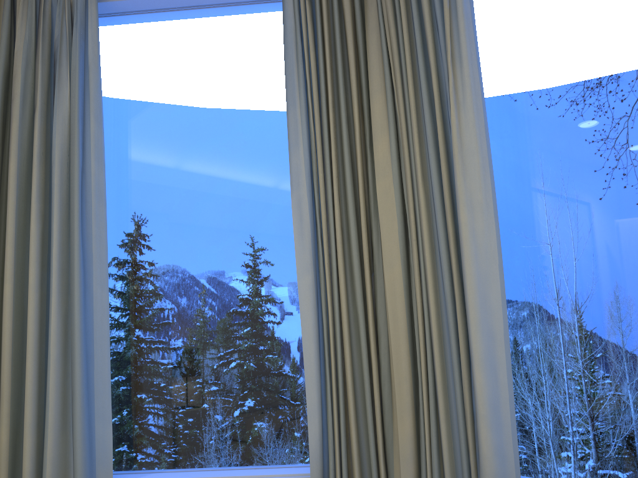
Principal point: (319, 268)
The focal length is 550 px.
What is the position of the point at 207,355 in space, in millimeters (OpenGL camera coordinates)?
(-332, -258, -1636)

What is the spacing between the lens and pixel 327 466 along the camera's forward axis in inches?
58.5

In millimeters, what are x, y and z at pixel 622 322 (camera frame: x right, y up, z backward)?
(633, -113, -1153)

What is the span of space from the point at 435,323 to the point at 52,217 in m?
1.09

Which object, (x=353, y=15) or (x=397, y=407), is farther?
(x=353, y=15)

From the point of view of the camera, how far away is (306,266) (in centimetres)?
152

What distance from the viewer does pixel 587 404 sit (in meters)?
1.20

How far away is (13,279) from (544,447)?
145 centimetres

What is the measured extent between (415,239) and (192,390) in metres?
0.78

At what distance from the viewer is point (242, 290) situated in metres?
1.65

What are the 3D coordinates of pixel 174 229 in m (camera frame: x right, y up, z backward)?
(-0.44, 0.12, -1.69)

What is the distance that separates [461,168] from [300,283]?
52cm

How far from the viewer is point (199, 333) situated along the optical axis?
64.8 inches

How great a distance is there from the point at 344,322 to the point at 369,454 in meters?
0.36

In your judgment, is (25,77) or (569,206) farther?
(25,77)

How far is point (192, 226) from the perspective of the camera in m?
1.69

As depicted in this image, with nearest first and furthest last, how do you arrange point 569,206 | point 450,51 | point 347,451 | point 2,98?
1. point 569,206
2. point 450,51
3. point 347,451
4. point 2,98

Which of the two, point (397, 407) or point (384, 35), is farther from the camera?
point (384, 35)

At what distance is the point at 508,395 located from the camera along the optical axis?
125 centimetres

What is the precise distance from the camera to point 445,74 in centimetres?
139

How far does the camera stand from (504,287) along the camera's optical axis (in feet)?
4.19

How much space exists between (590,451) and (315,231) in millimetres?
873

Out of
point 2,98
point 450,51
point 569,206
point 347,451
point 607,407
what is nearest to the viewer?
point 607,407
